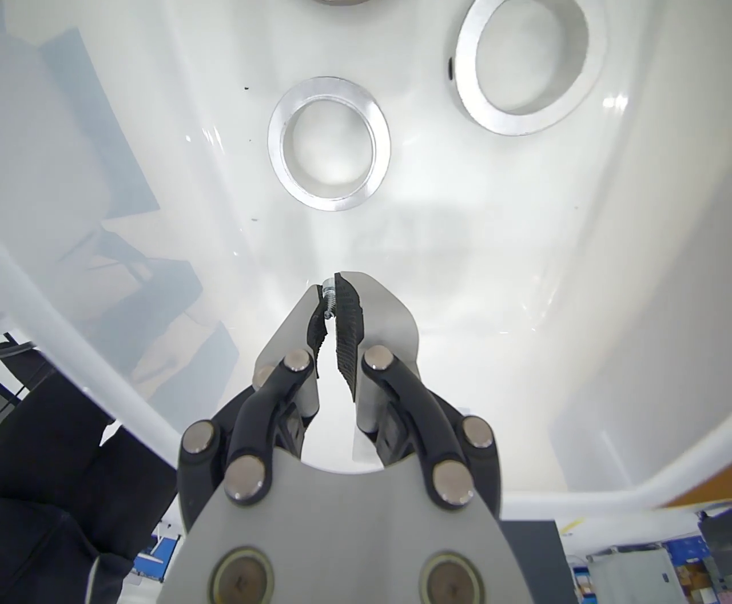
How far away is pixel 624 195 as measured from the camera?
119mm

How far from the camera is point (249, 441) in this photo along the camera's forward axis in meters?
0.06

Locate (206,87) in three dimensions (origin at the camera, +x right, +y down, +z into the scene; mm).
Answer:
(-60, -83, 109)

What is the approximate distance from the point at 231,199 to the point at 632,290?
0.23m

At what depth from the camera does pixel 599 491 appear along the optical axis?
109 mm

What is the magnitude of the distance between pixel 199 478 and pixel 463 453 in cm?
6.2

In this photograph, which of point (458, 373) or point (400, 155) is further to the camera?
point (458, 373)

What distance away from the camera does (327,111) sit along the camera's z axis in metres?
0.11

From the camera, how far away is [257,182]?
0.433 ft

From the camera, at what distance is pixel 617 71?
0.300ft

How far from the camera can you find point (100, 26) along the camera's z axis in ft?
0.32

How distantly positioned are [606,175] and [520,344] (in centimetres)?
11.2

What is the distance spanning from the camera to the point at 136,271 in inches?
6.74

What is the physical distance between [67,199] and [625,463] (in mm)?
312

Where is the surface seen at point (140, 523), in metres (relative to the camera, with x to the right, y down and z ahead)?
(-0.383, 0.420, 0.466)

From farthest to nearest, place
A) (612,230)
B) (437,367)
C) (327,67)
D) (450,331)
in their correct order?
(437,367) → (450,331) → (612,230) → (327,67)

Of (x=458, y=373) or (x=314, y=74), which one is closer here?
(x=314, y=74)

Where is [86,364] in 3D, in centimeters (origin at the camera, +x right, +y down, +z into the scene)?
(-7.2, 2.0, 7.2)

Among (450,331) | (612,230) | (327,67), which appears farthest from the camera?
(450,331)

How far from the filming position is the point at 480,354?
19.4 cm

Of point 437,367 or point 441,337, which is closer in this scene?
point 441,337

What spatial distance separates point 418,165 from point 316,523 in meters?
0.13

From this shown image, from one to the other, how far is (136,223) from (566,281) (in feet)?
0.80
